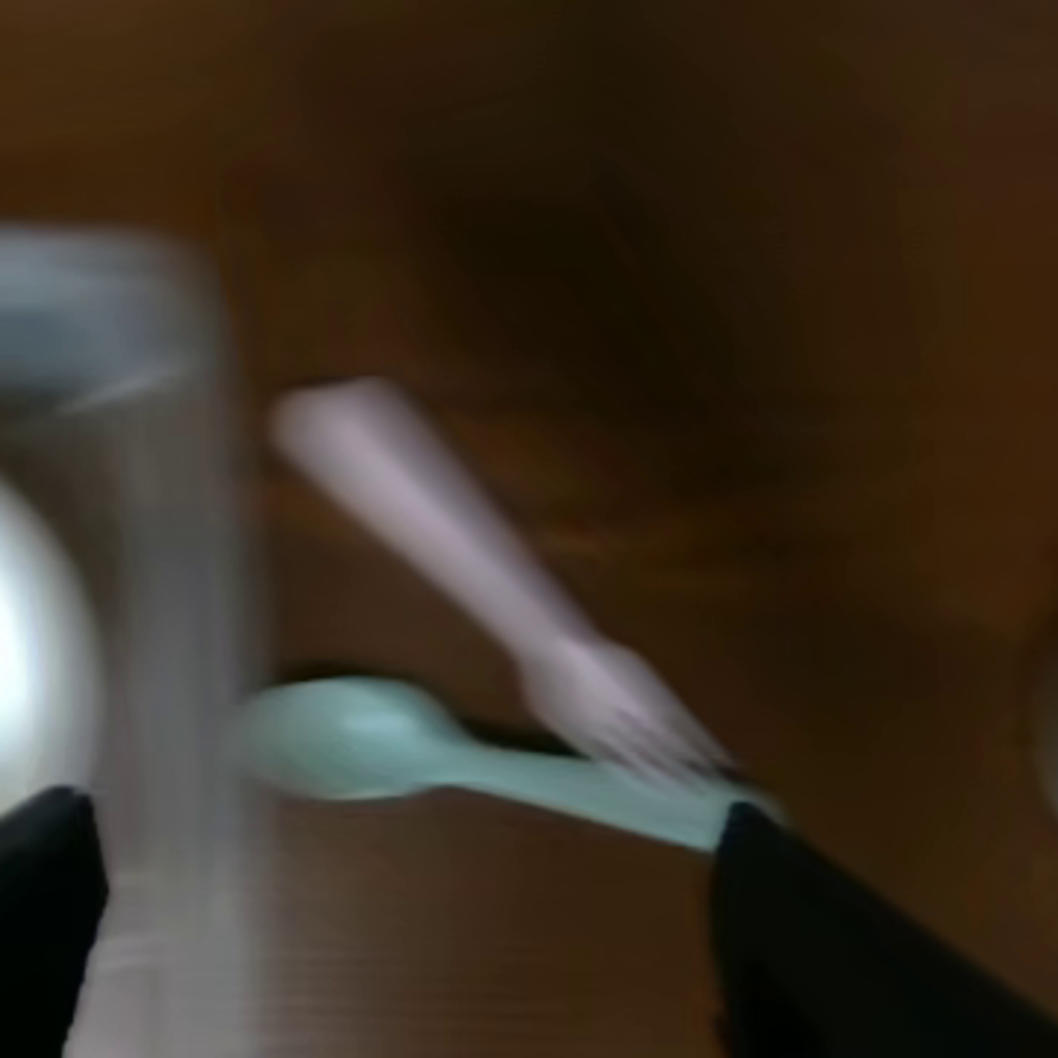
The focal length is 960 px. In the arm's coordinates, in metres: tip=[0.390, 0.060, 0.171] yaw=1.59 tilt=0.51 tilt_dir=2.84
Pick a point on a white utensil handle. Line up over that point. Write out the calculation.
White utensil handle: pixel (354, 436)
Spot straight below the gripper: (285, 679)
Gap right in the image ≈ 0.019 m
Gap up in the image ≈ 0.071 m
Image right, in the arm's axes = (cos(yaw), sin(yaw)) = (cos(1.59), sin(1.59)) = (-0.019, 1.000)
Image up, in the arm's axes = (-sin(yaw), cos(yaw)) = (-1.000, -0.019)
Move = gap right * image right + gap up * image up = 0.019 * (-0.019, 1.000) + 0.071 * (-1.000, -0.019) = (-0.071, 0.018) m
Goal = tip + move = (0.390, 0.060) + (-0.071, 0.018) = (0.319, 0.078) m
Distance to move = sqrt((-0.071)^2 + 0.018^2) = 0.073 m
Lined up to begin with (within 0.02 m)? 0.073 >= 0.02, so no
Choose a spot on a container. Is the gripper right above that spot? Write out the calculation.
Container: pixel (22, 339)
Spot straight below the gripper: (285, 679)
Gap right in the image ≈ -0.074 m
Gap up in the image ≈ 0.095 m
Image right, in the arm's axes = (cos(yaw), sin(yaw)) = (cos(1.59), sin(1.59)) = (-0.019, 1.000)
Image up, in the arm's axes = (-sin(yaw), cos(yaw)) = (-1.000, -0.019)
Move = gap right * image right + gap up * image up = -0.074 * (-0.019, 1.000) + 0.095 * (-1.000, -0.019) = (-0.094, -0.076) m
Goal = tip + move = (0.390, 0.060) + (-0.094, -0.076) = (0.296, -0.016) m
Distance to move = sqrt((-0.094)^2 + (-0.076)^2) = 0.121 m
Lined up (within 0.02 m)? 0.121 >= 0.02, so no
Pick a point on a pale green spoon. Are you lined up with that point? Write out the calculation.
Pale green spoon: pixel (354, 739)
Spot straight below the gripper: (285, 679)
Gap right in the image ≈ 0.020 m
Gap up in the image ≈ -0.015 m
Image right, in the arm's axes = (cos(yaw), sin(yaw)) = (cos(1.59), sin(1.59)) = (-0.019, 1.000)
Image up, in the arm's axes = (-sin(yaw), cos(yaw)) = (-1.000, -0.019)
Move = gap right * image right + gap up * image up = 0.020 * (-0.019, 1.000) + (-0.015) * (-1.000, -0.019) = (0.015, 0.020) m
Goal = tip + move = (0.390, 0.060) + (0.015, 0.020) = (0.405, 0.080) m
Distance to move = sqrt(0.015^2 + 0.020^2) = 0.025 m
Lined up (within 0.02 m)? 0.025 >= 0.02, so no
